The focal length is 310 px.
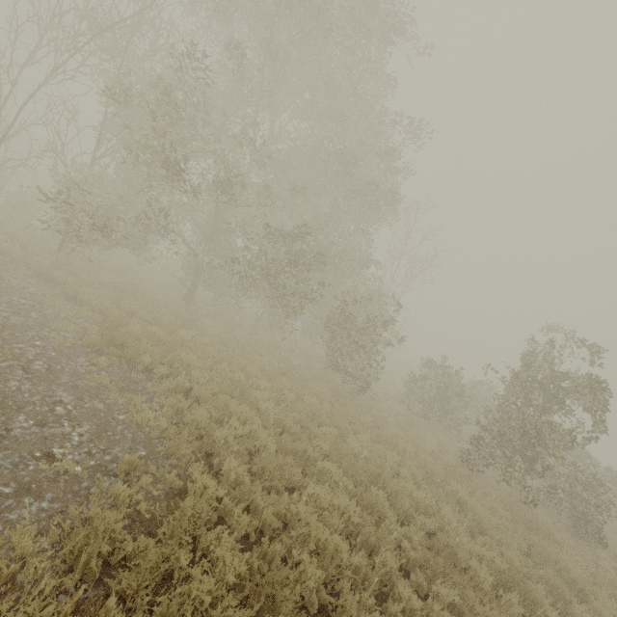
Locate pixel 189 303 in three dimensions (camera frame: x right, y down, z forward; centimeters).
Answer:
(-612, -27, 1585)

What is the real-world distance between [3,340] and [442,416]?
60.1 ft

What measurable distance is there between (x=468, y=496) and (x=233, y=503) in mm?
7511

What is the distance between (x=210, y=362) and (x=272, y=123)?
1201 centimetres

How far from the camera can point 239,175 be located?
11.2 meters

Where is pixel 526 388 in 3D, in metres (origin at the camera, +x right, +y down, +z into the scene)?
(7.84, 2.89, 11.08)

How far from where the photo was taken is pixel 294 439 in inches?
331

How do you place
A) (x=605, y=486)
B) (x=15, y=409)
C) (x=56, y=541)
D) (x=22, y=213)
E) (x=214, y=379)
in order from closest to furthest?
(x=56, y=541)
(x=15, y=409)
(x=214, y=379)
(x=605, y=486)
(x=22, y=213)

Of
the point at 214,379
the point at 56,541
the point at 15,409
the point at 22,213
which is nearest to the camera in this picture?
the point at 56,541

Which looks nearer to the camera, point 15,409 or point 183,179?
point 15,409

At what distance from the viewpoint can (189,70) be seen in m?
17.1

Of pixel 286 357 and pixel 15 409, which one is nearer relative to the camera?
pixel 15 409

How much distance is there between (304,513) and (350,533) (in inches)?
58.7

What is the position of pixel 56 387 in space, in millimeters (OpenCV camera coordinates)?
(-4961, 1546, 6070)

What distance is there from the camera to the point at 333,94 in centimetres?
1378

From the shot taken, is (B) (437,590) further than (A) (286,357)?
No

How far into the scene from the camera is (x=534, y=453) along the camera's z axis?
11234mm

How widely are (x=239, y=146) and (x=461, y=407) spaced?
1636 cm

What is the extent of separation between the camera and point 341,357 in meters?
13.9

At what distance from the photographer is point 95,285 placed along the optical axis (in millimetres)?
12172

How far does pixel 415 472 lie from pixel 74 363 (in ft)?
31.6

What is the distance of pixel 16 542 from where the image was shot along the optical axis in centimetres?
337

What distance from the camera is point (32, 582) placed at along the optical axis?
2.99 meters
